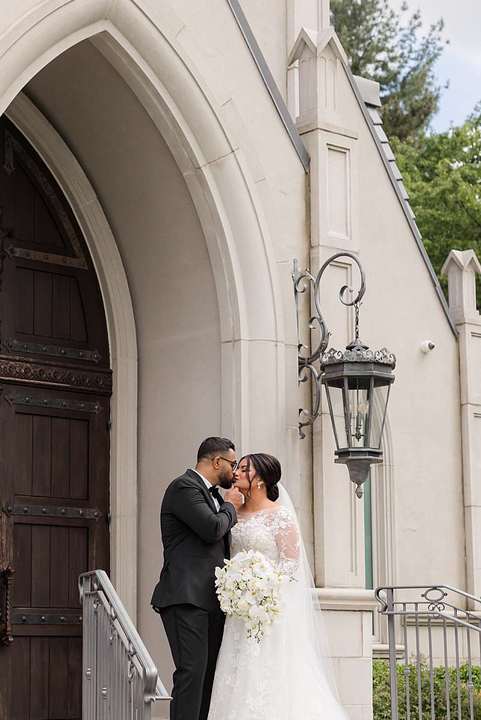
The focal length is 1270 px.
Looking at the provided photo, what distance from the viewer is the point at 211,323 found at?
32.7ft

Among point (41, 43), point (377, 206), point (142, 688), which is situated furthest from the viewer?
point (377, 206)

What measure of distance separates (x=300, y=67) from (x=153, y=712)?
537 cm

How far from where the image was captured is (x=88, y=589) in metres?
6.86

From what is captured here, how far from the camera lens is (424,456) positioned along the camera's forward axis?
13410 millimetres

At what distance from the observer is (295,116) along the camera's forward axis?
39.1 ft

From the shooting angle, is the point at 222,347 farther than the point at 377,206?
No

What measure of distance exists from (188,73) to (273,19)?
272 centimetres

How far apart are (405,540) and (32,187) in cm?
533

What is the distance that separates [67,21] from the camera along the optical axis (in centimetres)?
910

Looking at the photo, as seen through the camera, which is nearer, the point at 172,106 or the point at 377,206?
the point at 172,106

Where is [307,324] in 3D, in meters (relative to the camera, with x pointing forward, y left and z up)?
(10.01, -0.53, 0.28)

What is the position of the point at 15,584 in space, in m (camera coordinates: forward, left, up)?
(9.70, 1.74, -1.74)

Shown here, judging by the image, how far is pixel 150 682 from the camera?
558cm

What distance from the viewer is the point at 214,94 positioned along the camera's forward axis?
9837 mm

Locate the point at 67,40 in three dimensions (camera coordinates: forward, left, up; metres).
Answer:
(9.21, 1.24, 2.28)

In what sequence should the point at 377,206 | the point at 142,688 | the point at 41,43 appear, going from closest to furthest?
1. the point at 142,688
2. the point at 41,43
3. the point at 377,206

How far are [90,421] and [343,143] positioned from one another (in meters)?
3.08

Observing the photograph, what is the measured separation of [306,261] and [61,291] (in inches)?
80.1

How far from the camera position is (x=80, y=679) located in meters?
10.0

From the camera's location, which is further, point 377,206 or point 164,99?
point 377,206

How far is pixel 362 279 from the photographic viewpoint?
941cm

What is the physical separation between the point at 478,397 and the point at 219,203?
513 centimetres
